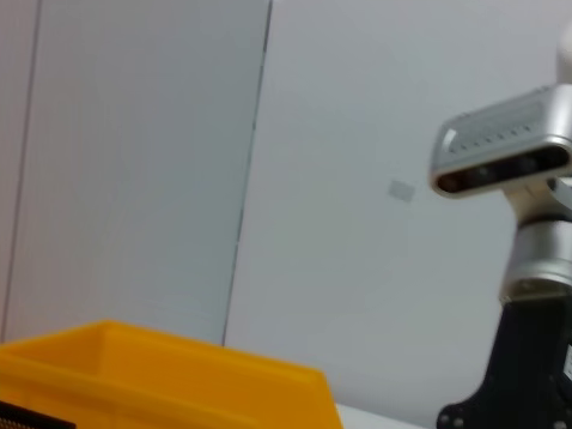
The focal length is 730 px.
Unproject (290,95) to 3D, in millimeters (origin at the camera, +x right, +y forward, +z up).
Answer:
(5, 917, 149)

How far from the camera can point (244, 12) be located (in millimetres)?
863

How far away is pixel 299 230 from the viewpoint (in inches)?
36.10

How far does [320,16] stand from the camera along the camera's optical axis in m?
0.903

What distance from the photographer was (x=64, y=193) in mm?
604

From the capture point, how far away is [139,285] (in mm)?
738

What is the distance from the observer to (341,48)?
2.939ft

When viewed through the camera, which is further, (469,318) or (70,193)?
(469,318)

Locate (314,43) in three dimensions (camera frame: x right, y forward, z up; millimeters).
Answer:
(34, 906, 209)

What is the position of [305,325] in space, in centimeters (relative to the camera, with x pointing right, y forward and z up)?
(2.5, 91.6, -14.0)

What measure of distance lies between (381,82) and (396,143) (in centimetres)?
7.6

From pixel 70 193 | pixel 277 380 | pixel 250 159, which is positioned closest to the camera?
pixel 277 380

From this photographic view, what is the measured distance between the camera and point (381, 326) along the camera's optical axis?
34.89 inches

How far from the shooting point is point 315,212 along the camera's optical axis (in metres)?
0.910

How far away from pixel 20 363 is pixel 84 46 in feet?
0.917

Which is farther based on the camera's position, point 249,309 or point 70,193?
point 249,309

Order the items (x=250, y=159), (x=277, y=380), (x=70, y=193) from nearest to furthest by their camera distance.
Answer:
(x=277, y=380)
(x=70, y=193)
(x=250, y=159)

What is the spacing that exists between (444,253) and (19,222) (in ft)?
1.627

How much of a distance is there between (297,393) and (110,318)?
0.830 feet

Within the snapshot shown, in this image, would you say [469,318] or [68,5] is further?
[469,318]

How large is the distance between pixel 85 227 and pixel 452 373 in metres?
0.468

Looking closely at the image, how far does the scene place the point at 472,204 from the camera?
0.852m

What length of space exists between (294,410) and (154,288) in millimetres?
293
